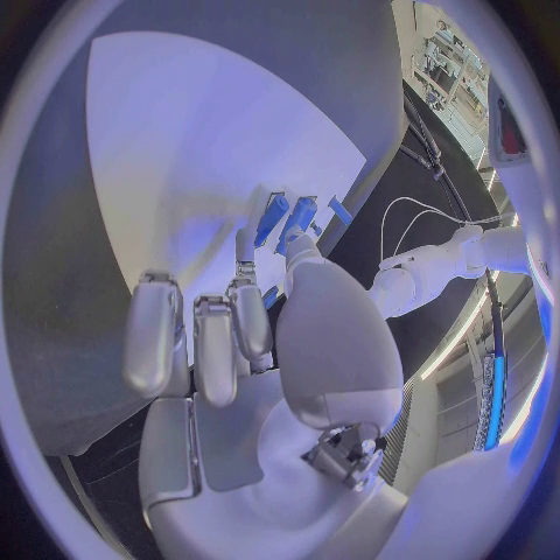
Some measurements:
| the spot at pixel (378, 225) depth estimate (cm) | 61 |
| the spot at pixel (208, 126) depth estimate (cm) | 6 |
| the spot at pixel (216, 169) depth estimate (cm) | 8 |
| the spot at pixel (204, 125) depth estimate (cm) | 6 |
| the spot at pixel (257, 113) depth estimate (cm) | 8 |
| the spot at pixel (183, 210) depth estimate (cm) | 9 |
